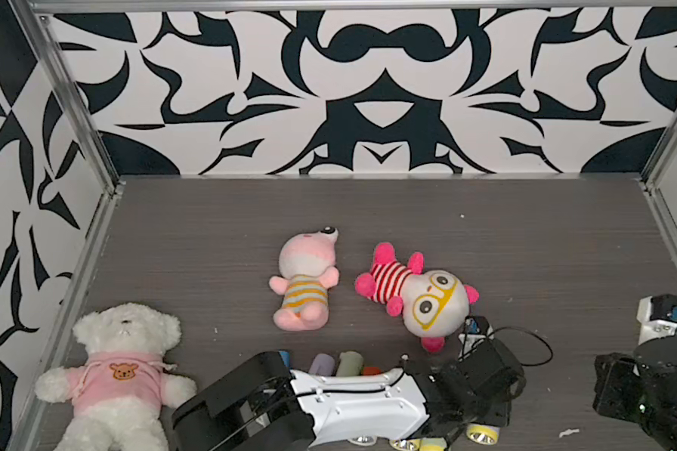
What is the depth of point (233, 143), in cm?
120.2
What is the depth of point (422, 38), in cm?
101.7
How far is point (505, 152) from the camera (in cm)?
122.3
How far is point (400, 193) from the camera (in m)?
1.23
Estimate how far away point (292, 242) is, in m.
1.03
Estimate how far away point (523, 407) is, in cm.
90.6
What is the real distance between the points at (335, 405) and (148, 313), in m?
0.52
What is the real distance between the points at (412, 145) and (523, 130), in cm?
23.0
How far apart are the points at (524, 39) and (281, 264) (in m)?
0.59
